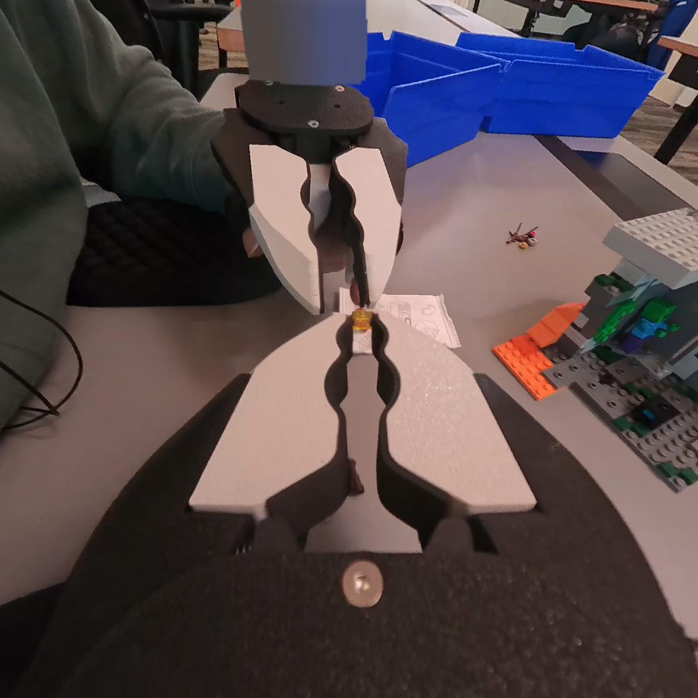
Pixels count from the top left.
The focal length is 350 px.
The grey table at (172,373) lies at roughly 8.9 inches from the camera.
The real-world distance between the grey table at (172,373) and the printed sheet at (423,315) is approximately 7.0 inches.
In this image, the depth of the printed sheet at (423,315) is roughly 10.4 inches.
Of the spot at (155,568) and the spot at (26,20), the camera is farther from the spot at (26,20).
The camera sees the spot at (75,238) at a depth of 10.1 inches.
